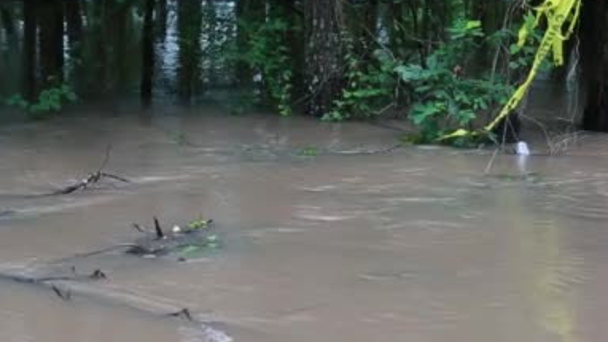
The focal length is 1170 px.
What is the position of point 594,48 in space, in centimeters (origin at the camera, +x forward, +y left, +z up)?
(1166, -288, 121)

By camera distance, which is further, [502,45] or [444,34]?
[444,34]

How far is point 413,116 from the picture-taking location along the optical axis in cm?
970

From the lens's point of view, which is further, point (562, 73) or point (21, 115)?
point (562, 73)

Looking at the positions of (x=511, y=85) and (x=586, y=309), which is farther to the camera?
(x=511, y=85)

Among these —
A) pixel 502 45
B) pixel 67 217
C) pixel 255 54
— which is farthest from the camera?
pixel 255 54

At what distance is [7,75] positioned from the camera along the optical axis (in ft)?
48.8

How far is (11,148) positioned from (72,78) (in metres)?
4.77

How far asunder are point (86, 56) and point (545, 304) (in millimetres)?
12448

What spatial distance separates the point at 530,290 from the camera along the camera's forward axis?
18.2ft

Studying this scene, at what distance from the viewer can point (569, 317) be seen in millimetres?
5129

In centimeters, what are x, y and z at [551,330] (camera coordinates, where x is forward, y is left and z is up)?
(496, -104, -67)

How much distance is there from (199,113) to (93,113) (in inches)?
41.7

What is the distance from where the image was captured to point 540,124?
10352mm

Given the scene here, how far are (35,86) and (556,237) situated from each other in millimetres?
8592

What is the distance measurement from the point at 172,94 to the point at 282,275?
7555 millimetres

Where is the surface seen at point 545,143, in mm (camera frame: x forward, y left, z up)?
(9961, -2040, 229)

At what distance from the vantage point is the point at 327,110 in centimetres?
1143

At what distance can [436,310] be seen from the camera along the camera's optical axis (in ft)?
17.1

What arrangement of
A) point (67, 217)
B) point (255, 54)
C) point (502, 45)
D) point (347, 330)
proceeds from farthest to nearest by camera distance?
point (255, 54), point (502, 45), point (67, 217), point (347, 330)

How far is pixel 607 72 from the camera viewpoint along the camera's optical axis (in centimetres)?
1039

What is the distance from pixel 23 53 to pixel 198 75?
14.8 ft

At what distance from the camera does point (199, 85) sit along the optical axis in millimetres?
13747
